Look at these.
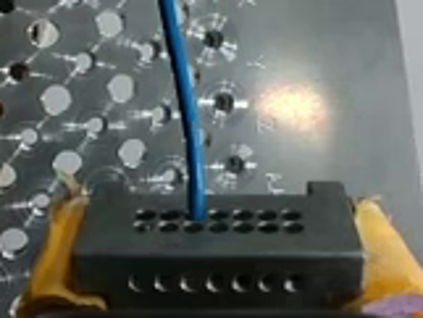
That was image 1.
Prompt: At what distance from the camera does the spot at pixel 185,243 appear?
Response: The distance between the lens and the spot at pixel 185,243 is 0.107 meters.

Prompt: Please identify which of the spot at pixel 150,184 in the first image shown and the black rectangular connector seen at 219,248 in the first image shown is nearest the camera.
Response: Of the spot at pixel 150,184 in the first image shown and the black rectangular connector seen at 219,248 in the first image shown, the camera is closer to the black rectangular connector seen at 219,248 in the first image shown.

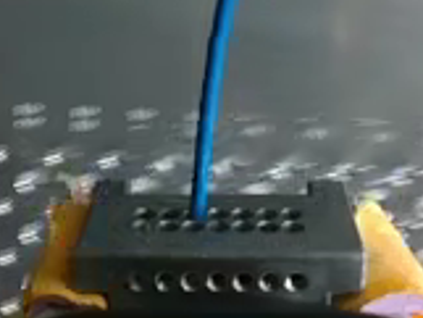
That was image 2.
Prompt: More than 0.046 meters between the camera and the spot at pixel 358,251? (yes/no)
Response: Yes

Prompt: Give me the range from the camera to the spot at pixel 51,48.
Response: In this image, the depth of the spot at pixel 51,48 is roughly 0.263 meters.

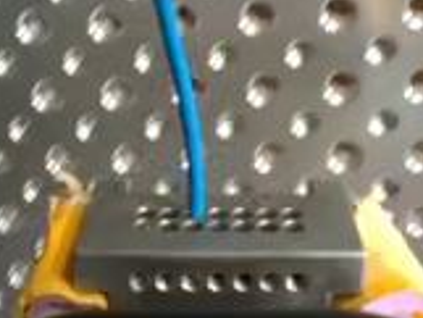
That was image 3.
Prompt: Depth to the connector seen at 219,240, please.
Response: The connector seen at 219,240 sits 0.115 meters from the camera.

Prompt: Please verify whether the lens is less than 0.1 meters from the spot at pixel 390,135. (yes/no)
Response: No

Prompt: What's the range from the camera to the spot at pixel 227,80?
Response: The spot at pixel 227,80 is at a depth of 0.206 meters.

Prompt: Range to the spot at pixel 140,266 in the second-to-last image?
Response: The image puts the spot at pixel 140,266 in the second-to-last image at a depth of 0.107 meters.

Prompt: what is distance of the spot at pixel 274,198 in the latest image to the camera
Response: In camera coordinates, the spot at pixel 274,198 in the latest image has a depth of 0.126 meters.

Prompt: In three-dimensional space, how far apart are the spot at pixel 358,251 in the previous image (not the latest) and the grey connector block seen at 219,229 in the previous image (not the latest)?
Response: The vector from the spot at pixel 358,251 in the previous image (not the latest) to the grey connector block seen at 219,229 in the previous image (not the latest) has a length of 0.020 meters.

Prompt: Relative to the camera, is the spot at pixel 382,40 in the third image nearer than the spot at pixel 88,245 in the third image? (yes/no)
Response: No

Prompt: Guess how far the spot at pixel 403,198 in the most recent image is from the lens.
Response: The distance between the lens and the spot at pixel 403,198 in the most recent image is 0.214 meters.

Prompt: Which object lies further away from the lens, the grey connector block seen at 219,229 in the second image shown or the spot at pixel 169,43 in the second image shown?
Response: Out of the grey connector block seen at 219,229 in the second image shown and the spot at pixel 169,43 in the second image shown, the one further from the camera is the spot at pixel 169,43 in the second image shown.

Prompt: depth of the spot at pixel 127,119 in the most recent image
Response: The spot at pixel 127,119 in the most recent image has a depth from the camera of 0.216 meters.

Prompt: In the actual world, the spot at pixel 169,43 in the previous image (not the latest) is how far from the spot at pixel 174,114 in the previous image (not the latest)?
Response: The spot at pixel 169,43 in the previous image (not the latest) and the spot at pixel 174,114 in the previous image (not the latest) sit about 0.024 meters from each other.

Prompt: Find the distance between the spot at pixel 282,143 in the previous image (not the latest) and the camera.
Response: The image puts the spot at pixel 282,143 in the previous image (not the latest) at a depth of 0.266 meters.

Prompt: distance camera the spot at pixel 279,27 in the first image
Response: Seen from the camera, the spot at pixel 279,27 in the first image lies at a depth of 0.247 meters.

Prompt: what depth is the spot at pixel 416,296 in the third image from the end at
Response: Judging by eye, the spot at pixel 416,296 in the third image from the end is 0.109 meters from the camera.

